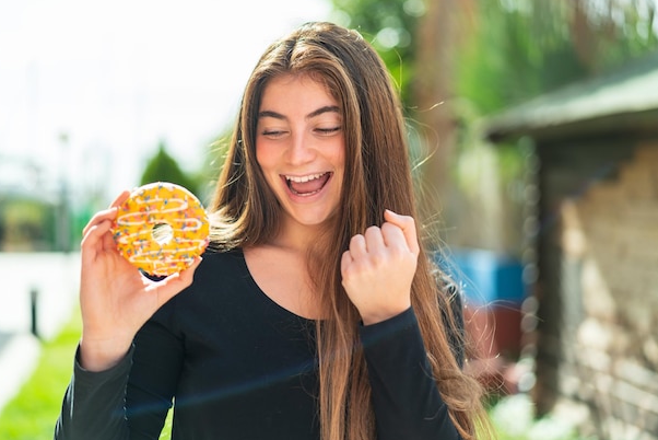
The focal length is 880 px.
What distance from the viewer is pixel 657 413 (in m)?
5.66

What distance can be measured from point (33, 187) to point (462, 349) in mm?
21102

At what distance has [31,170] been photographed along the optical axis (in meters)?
19.4

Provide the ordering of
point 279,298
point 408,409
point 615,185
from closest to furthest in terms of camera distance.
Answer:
1. point 408,409
2. point 279,298
3. point 615,185

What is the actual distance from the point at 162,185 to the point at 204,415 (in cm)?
47

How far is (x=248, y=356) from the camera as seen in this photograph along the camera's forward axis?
67.6 inches

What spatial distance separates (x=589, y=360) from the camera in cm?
669

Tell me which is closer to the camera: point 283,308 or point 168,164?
point 283,308

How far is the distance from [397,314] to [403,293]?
0.13 ft

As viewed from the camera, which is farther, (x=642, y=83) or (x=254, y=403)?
(x=642, y=83)

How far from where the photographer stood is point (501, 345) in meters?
9.95

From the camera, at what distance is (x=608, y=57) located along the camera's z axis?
402 inches

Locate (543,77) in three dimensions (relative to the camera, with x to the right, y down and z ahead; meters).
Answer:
(3.23, -2.14, 13.25)

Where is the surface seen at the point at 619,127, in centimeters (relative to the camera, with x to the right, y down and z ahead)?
(188, -60, 573)

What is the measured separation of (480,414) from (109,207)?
859 millimetres

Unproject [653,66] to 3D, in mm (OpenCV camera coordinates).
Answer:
(2451, -1161, 6676)

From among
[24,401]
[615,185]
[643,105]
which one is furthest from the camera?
[24,401]

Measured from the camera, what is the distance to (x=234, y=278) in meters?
1.80

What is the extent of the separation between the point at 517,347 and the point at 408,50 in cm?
1268

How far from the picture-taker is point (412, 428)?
152cm

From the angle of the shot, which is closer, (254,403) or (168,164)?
(254,403)

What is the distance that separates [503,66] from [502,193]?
5.85m

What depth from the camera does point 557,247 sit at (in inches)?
289
